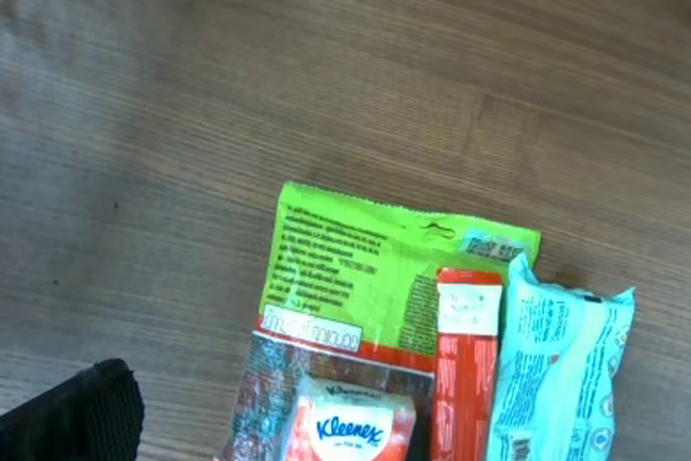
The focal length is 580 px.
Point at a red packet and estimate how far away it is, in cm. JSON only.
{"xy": [470, 289], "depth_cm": 28.9}
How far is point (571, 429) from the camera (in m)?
0.293
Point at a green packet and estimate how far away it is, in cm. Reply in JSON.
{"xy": [360, 249], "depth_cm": 28.6}
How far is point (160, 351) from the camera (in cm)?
28.1
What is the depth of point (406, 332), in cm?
28.6
